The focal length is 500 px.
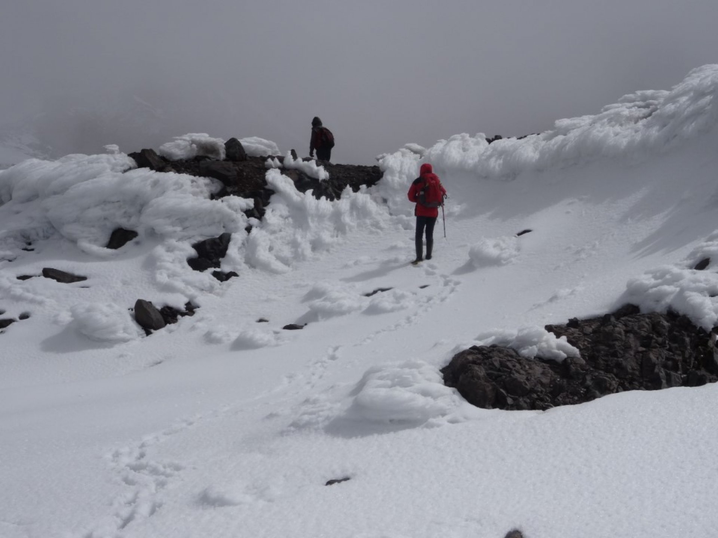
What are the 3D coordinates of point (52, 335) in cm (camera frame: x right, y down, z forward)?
(-539, 117, 886)

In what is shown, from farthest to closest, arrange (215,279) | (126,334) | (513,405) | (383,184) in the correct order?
1. (383,184)
2. (215,279)
3. (126,334)
4. (513,405)

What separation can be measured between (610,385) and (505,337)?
3.75 ft

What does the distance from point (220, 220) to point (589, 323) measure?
8424 mm

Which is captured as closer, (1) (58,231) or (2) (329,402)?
(2) (329,402)

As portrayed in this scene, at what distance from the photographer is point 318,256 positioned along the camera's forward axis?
1155 centimetres

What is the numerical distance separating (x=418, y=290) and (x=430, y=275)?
0.77 metres

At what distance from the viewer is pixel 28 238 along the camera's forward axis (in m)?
11.3

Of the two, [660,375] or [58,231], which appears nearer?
[660,375]

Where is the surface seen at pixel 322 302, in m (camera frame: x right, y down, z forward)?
(-0.67, 0.62, 9.16)

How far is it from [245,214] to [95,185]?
344 cm

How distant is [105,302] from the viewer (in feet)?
31.2

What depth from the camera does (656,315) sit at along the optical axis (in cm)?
563

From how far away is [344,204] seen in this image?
12.7 m

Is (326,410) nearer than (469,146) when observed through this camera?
Yes

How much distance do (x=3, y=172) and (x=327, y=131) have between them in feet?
27.6

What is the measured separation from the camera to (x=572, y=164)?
11.7 meters

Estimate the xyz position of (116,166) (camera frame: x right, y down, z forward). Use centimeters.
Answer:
(-589, -250, 1226)

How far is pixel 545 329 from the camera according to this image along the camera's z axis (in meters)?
5.77

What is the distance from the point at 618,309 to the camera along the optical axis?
20.2 ft

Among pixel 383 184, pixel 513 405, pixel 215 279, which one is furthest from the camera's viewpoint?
pixel 383 184

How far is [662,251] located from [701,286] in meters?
2.29

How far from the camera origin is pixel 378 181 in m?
13.5
